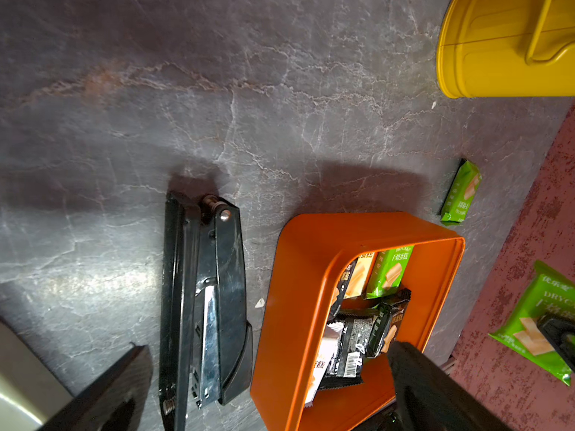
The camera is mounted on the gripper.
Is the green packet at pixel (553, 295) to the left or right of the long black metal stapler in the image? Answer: right
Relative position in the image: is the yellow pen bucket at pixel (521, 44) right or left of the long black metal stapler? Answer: right
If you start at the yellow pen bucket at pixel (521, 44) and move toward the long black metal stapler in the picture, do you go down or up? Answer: down
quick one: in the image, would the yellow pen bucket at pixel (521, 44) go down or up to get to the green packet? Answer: down
